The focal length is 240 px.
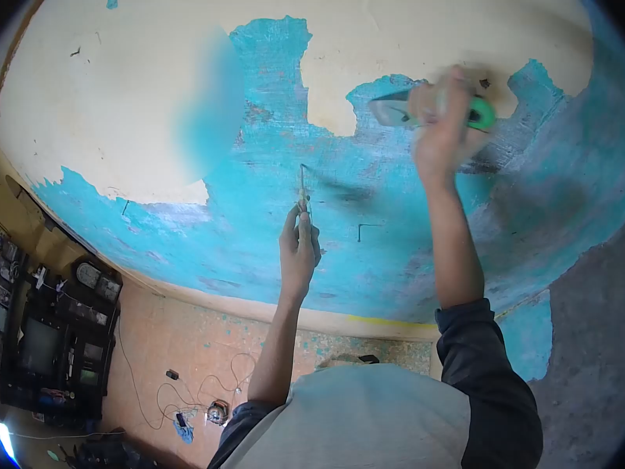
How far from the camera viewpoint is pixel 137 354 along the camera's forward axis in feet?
5.820

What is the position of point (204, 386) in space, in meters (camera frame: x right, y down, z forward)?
(-0.976, 1.361, 1.688)

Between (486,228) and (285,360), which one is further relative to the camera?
(486,228)

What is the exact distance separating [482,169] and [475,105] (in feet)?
0.820

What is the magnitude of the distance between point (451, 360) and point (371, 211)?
0.333m

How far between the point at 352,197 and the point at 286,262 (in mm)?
194

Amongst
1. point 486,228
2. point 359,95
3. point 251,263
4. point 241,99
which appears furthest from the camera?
point 251,263

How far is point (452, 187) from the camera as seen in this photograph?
0.223m

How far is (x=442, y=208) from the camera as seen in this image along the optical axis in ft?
0.801

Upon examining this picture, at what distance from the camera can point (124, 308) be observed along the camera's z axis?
210.2 cm

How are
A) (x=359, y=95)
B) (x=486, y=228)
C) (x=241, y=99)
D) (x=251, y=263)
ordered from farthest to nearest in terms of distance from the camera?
(x=251, y=263) → (x=486, y=228) → (x=241, y=99) → (x=359, y=95)

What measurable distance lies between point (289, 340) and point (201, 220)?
18.37 inches

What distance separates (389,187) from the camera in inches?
16.80

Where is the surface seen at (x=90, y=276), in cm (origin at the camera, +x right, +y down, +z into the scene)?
(-245.1, 43.4, 176.9)

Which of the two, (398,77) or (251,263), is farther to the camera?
(251,263)

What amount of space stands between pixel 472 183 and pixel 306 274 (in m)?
0.345

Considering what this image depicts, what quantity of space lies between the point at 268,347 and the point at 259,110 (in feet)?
1.249

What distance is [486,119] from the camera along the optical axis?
0.466 feet

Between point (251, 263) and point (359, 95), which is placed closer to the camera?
point (359, 95)

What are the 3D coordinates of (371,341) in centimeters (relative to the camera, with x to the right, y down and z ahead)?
(52.8, 94.6, 193.7)

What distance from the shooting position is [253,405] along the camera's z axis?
0.330 meters

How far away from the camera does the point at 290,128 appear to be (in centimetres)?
35.2

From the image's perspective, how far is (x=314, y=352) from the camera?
1.917m
